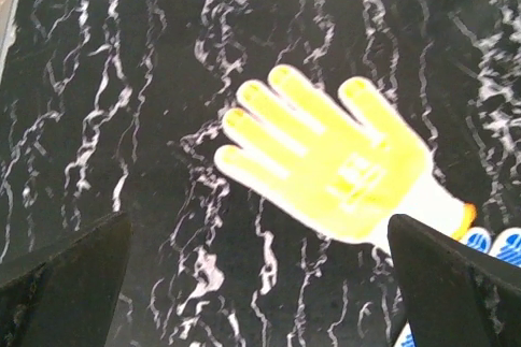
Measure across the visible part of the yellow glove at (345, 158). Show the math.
Physical size ≈ 23.6 cm
Opposite edges: (238, 90), (463, 233)
Size in the image = √((463 - 238)² + (233 - 90)²) = 267 px
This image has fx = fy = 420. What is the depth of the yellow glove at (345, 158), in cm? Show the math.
Depth = focal length × physical size / size in the image = 420 × 23.6 / 267 = 37.1 cm
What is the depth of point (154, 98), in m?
0.42
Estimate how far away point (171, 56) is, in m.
0.43
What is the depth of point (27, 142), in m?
0.42
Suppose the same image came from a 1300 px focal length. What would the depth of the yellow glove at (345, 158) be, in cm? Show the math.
Depth = focal length × physical size / size in the image = 1300 × 23.6 / 267 = 114.9 cm
